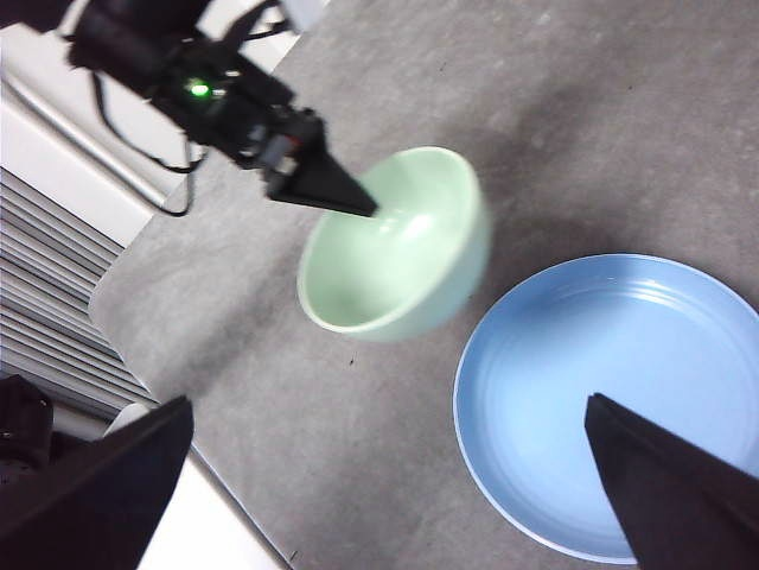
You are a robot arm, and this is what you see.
Question: If the camera rolled a full turn around its lens axis, which side of the image would the plate at pixel (644,331) be on, left or right?
Answer: right

Question: In a horizontally flipped print of this photo, which half, right or left, should you tell a friend to check for the part of the plate at pixel (644,331)?
Answer: left

